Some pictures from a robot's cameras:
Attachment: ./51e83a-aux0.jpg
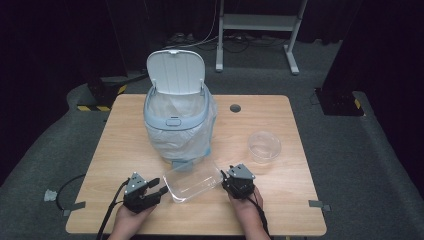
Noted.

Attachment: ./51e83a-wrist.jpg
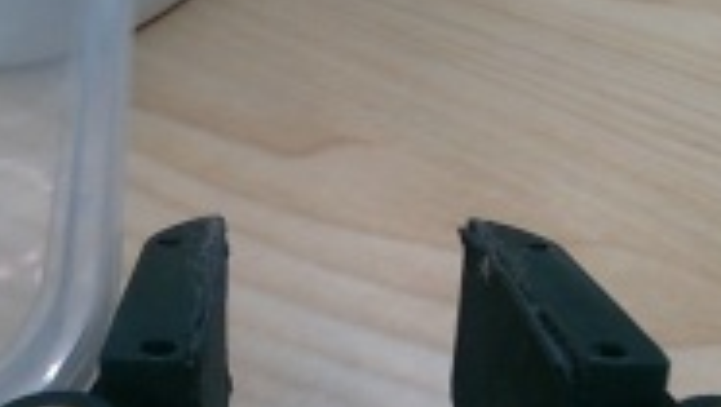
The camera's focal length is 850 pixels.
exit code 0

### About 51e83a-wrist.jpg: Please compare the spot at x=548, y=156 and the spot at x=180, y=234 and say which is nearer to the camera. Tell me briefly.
The spot at x=180, y=234 is closer to the camera.

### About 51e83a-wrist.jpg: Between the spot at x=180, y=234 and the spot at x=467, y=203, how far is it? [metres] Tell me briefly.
Best guess: 0.091m.

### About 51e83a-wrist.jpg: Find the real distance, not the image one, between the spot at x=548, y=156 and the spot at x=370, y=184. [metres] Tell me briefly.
Somewhere around 0.042m.

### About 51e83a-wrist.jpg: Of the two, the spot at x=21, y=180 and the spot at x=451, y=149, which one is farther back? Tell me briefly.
Looks like the spot at x=451, y=149.

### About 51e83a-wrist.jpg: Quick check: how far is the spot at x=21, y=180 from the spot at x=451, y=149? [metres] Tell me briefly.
Straight line: 0.090m.

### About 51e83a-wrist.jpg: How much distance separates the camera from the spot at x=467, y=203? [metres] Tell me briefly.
Around 0.177m.

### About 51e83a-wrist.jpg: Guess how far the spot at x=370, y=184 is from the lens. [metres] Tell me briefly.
Close to 0.176m.

